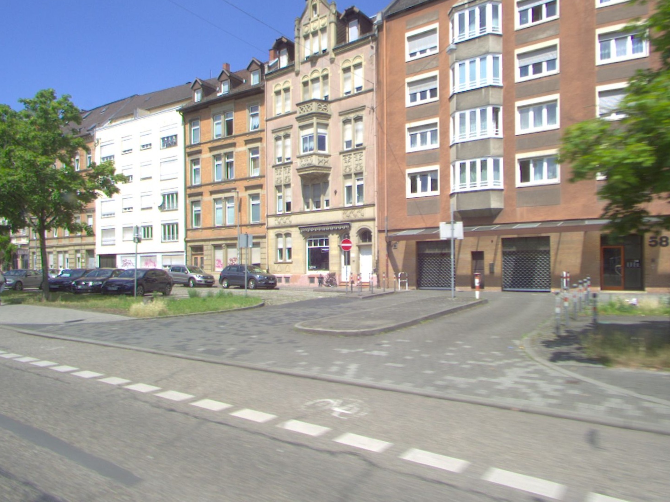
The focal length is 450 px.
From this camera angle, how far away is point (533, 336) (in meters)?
9.75

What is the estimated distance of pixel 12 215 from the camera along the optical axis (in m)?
20.8

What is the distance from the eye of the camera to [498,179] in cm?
2460

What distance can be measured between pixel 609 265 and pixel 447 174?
11.1m

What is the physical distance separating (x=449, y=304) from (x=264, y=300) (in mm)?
9554

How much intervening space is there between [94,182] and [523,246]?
68.4 feet

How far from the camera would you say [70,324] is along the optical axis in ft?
43.7

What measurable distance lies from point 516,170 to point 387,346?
1799 cm

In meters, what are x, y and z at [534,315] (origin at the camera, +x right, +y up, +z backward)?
(6.39, -1.98, -14.19)

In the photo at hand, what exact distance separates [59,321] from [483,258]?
20244 millimetres

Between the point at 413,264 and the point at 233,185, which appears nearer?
the point at 413,264

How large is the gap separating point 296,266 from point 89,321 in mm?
19798

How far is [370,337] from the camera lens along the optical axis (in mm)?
10156

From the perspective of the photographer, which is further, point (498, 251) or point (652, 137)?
point (498, 251)

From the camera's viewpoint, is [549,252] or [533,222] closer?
[533,222]

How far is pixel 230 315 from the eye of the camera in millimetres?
15213

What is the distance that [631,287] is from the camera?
21.7m

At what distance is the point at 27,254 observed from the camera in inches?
2221

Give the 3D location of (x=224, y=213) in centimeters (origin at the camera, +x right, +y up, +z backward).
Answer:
(-910, 297, -3769)

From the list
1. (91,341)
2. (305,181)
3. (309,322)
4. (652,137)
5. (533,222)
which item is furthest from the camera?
(305,181)

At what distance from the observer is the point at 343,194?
100 feet

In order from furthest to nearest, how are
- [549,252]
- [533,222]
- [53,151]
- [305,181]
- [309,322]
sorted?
[305,181]
[549,252]
[533,222]
[53,151]
[309,322]

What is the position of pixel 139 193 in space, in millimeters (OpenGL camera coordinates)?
(-18654, 5288, -44009)
